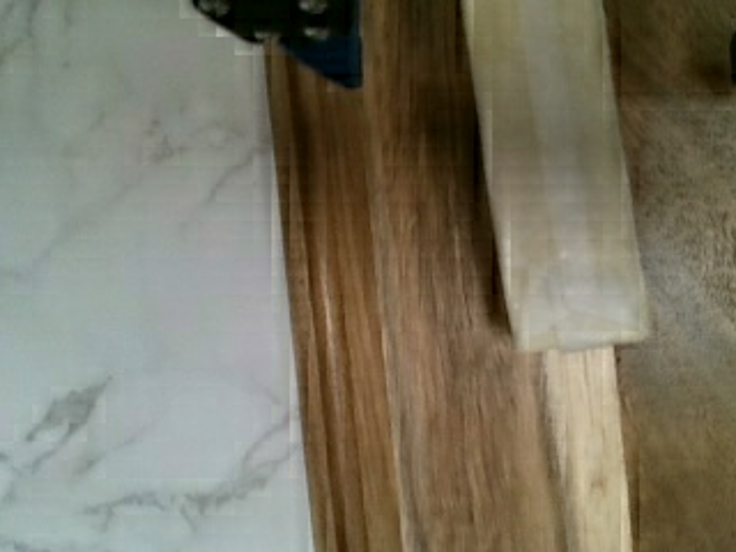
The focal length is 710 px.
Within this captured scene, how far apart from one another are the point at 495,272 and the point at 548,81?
0.06 meters

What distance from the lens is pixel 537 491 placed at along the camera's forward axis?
19.9 cm

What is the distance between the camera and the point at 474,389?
0.20m

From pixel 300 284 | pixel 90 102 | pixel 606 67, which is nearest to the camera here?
pixel 606 67

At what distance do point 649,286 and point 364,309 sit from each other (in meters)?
0.08

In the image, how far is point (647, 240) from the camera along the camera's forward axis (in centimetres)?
18.7

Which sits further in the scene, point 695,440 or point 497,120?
point 695,440

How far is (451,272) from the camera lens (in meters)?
0.20

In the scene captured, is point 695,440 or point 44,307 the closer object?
point 695,440

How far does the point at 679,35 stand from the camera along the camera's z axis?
18.2 cm

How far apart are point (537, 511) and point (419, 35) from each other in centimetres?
13.8

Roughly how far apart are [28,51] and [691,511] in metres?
0.25

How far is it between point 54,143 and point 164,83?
44 mm

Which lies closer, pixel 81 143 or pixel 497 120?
pixel 497 120

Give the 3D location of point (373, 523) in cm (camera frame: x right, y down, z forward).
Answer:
(0.2, 7.3, 21.2)

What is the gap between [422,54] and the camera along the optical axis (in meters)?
0.20

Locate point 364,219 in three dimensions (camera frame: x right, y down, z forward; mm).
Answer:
(-1, -16, 207)

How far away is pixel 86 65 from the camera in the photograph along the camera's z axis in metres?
0.24

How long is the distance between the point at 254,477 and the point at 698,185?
162mm

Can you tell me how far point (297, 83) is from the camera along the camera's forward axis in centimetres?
21.2

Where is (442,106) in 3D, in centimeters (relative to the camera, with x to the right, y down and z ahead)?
(2.1, -4.7, 19.7)

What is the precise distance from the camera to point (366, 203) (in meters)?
0.21

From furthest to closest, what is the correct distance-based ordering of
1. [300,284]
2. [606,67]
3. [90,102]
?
1. [90,102]
2. [300,284]
3. [606,67]
